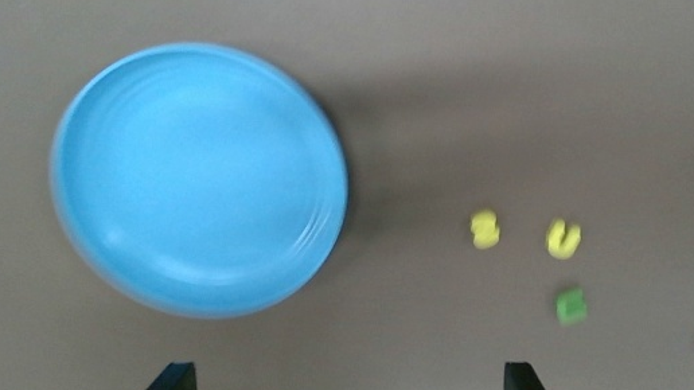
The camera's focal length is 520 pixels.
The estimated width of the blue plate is 198 mm.
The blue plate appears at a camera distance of 373 mm.
